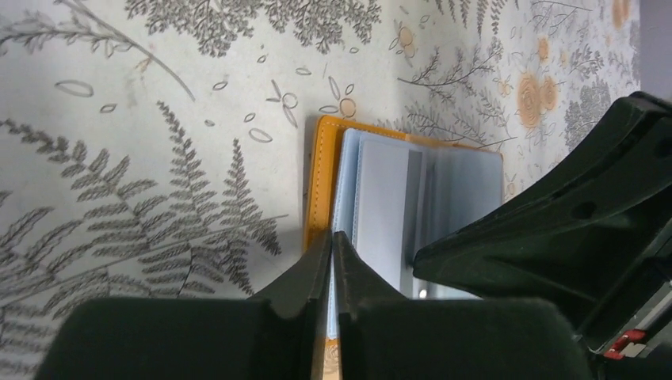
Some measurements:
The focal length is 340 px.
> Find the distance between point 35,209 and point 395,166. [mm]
140 mm or so.
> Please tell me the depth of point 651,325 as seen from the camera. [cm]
I'd say 13.9 cm.
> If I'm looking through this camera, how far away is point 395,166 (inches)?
It's roughly 6.8 in from the lens.
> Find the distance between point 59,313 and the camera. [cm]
About 9.9 cm.
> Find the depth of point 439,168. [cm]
19.5 cm from the camera.
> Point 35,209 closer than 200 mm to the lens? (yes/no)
yes
